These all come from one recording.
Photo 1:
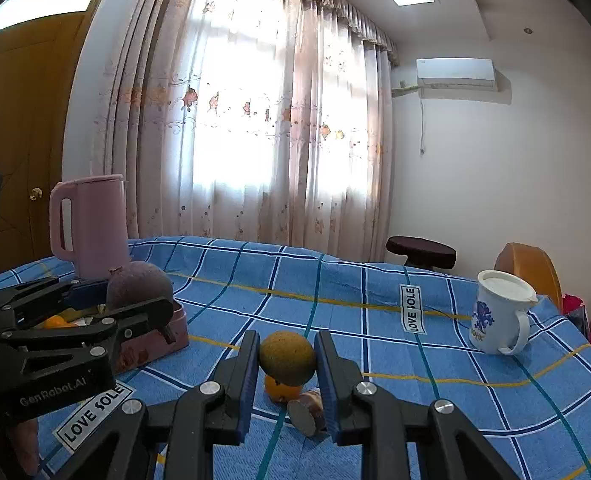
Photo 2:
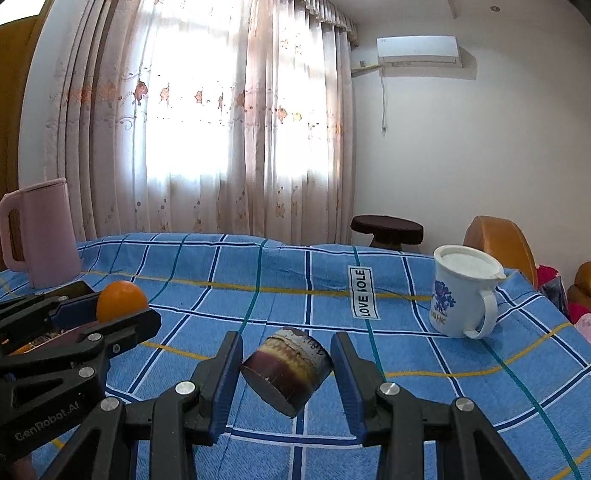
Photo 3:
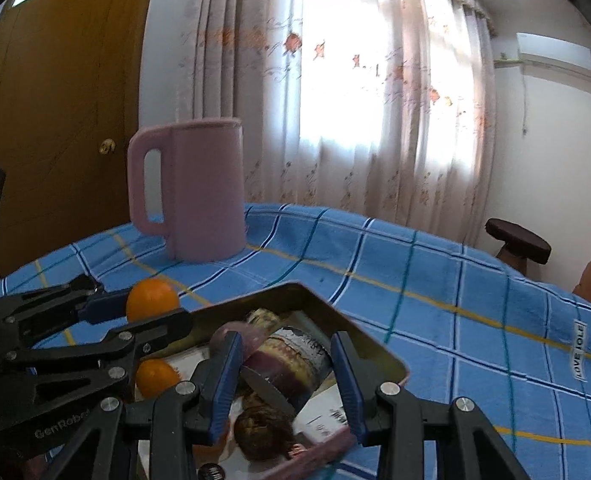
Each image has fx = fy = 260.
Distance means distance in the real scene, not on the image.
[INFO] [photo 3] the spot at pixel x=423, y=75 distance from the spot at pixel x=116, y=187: 5.4 feet
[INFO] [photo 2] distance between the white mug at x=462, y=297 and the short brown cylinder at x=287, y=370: 0.8 feet
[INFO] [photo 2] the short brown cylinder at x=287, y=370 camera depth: 0.3 feet
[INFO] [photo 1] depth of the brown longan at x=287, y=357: 0.3 feet
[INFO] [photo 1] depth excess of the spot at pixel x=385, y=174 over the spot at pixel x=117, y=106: 4.9 feet
